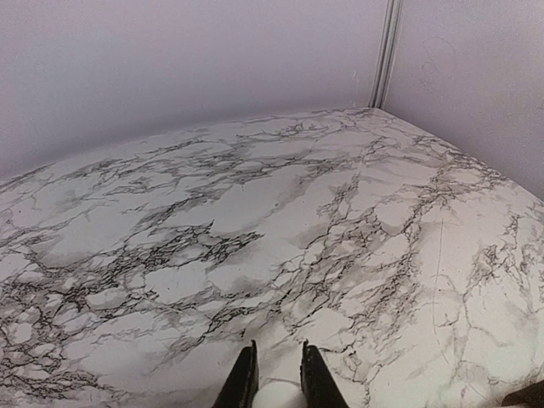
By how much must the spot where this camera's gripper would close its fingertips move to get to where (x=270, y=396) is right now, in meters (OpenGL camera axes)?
(-0.006, -0.071, -0.070)

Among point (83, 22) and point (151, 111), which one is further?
point (151, 111)

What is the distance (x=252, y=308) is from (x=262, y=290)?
2.1 centimetres

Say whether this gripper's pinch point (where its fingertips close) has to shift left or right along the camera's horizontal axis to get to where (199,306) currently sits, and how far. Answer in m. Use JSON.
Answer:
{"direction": "left", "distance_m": 0.064}

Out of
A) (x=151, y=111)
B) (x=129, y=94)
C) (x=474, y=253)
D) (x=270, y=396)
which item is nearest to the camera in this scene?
(x=270, y=396)

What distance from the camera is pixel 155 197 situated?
0.33m

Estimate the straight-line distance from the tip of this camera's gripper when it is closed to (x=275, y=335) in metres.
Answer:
0.12

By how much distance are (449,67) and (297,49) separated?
0.39 m

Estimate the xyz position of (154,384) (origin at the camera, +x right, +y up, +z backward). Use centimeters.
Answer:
(-8.5, -12.0, -16.0)

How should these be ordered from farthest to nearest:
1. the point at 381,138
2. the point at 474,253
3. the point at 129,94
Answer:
the point at 381,138 > the point at 129,94 > the point at 474,253

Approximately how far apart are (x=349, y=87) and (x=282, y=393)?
2.437 ft

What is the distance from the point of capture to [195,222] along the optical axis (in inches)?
11.90

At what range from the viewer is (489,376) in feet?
0.55

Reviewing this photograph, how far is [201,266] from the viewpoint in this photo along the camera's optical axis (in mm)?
253

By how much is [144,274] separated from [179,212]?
0.09m

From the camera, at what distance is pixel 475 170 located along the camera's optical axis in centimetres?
48.8

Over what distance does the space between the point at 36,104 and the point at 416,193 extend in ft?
2.08

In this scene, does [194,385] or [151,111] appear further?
[151,111]

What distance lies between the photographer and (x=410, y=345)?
197 mm

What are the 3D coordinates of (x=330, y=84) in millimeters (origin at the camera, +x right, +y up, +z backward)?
(134, 319, -679)

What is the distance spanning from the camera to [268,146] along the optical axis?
1.539 ft

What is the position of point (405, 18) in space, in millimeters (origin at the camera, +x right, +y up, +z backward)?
(353, 525, -615)

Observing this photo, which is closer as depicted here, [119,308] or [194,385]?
[194,385]

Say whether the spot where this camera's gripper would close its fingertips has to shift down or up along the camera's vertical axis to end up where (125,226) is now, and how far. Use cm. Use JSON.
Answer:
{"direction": "up", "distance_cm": 3.4}

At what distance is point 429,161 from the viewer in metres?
0.49

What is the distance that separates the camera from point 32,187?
0.33m

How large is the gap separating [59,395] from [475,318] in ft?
1.17
